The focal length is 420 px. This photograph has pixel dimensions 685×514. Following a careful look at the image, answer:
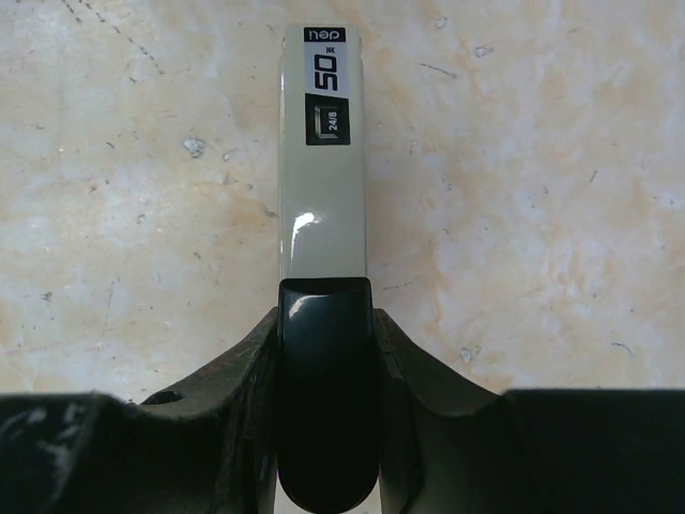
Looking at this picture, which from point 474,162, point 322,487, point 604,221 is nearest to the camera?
point 322,487

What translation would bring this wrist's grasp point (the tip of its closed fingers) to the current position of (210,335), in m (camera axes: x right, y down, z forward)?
(-0.058, 0.015, 0.046)

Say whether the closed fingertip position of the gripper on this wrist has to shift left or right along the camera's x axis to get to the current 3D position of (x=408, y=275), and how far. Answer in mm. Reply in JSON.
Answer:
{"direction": "right", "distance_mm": 37}

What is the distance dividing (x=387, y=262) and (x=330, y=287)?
0.311 ft

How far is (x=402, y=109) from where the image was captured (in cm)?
20.0

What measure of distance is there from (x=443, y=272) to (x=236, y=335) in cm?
10.8

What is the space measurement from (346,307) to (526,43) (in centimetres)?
17.9

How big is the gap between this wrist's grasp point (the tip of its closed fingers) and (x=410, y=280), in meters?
0.074

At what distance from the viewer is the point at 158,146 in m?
0.180

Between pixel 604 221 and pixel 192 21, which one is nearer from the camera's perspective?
pixel 192 21

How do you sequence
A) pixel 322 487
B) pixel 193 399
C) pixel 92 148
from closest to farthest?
pixel 193 399, pixel 322 487, pixel 92 148

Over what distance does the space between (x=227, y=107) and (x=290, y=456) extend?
5.69 inches

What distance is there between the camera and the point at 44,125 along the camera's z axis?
0.558 ft

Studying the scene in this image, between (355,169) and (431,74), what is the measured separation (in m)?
0.107

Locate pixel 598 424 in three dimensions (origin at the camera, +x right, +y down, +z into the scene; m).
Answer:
(0.020, 0.013, 0.033)

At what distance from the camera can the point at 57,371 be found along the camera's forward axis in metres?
0.183

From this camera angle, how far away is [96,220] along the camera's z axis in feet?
0.586

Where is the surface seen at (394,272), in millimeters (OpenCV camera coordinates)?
(26, 6, 210)

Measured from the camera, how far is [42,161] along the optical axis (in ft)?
0.563

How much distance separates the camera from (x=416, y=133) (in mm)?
203

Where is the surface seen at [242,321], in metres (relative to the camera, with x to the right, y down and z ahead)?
(-0.047, 0.029, 0.197)

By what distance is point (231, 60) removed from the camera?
0.182 meters

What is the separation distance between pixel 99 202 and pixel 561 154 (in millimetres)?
226

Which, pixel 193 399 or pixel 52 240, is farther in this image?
pixel 52 240

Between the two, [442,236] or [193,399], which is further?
[442,236]

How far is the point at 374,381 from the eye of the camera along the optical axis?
114mm

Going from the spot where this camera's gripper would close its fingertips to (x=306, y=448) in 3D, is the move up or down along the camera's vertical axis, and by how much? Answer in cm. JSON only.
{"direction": "down", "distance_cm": 3.0}
